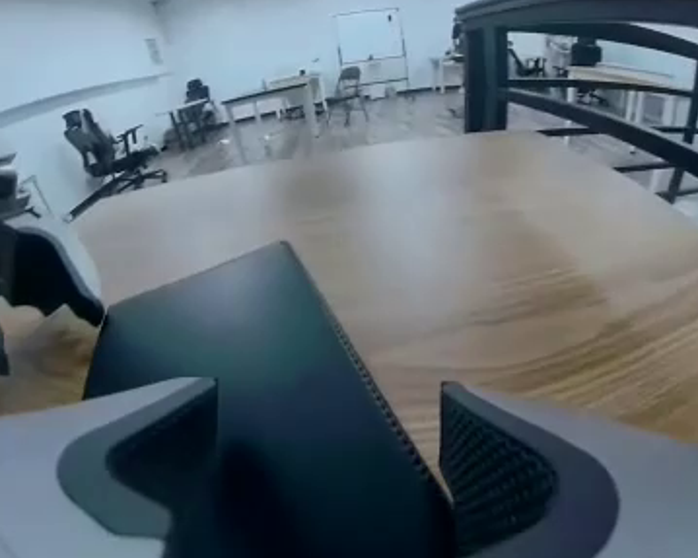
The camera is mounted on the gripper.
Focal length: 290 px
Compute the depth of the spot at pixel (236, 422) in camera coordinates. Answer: 10.2 cm
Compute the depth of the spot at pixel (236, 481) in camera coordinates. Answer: 8.7 cm
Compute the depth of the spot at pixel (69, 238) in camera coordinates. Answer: 16.8 cm
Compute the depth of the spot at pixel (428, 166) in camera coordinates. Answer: 33.4 cm
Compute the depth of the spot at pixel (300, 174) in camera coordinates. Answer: 36.7 cm
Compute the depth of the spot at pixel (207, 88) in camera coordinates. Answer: 478.6 cm
